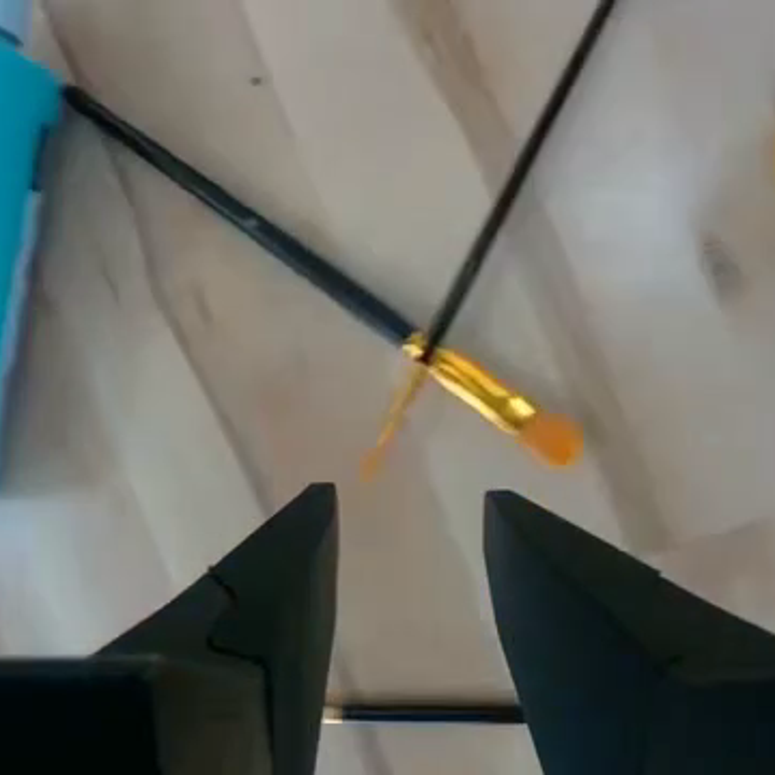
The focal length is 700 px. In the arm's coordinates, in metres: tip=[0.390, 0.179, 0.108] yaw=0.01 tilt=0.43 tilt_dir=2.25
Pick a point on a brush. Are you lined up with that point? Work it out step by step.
Brush: pixel (483, 399)
Where the gripper would land: (475, 457)
Offset right in the picture ≈ 0.002 m
Offset up in the picture ≈ 0.017 m
Picture right, in the arm's axes = (cos(yaw), sin(yaw)) = (cos(0.01), sin(0.01)) = (1.000, 0.010)
Picture up, in the arm's axes = (-sin(yaw), cos(yaw)) = (-0.010, 1.000)
Move = offset right × picture right + offset up × picture up = 0.002 × (1.000, 0.010) + 0.017 × (-0.010, 1.000) = (0.002, 0.017) m
New position = tip + move = (0.390, 0.179) + (0.002, 0.017) = (0.392, 0.196) m
Distance to move = √(0.002² + 0.017²) = 0.017 m
Lined up (within 0.02 m)? 0.017 < 0.02, so yes
